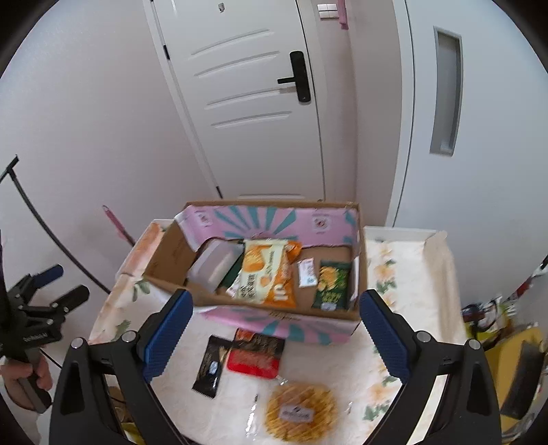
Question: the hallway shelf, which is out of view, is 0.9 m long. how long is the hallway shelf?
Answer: the hallway shelf is 0.9 m long.

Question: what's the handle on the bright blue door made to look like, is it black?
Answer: the handle is black, but the door is white

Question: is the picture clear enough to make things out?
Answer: yeah, it's brightly lit and mostly clear, though the small print on things is hard to read.

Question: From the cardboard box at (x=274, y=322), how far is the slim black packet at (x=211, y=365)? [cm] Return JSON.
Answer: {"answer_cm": 12.3}

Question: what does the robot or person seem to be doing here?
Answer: probably packing items into a box, or unpacking them

